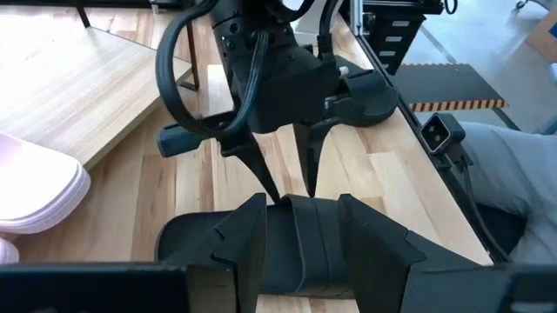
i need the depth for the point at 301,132 24.7 centimeters.
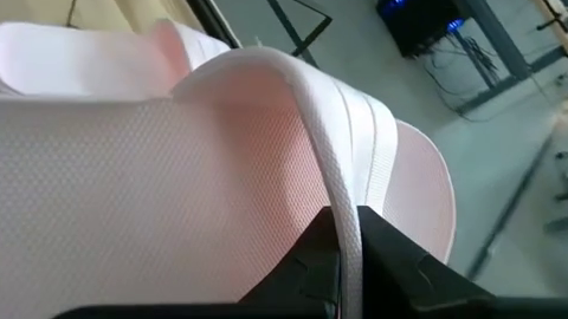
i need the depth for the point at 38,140 11.7 centimeters.
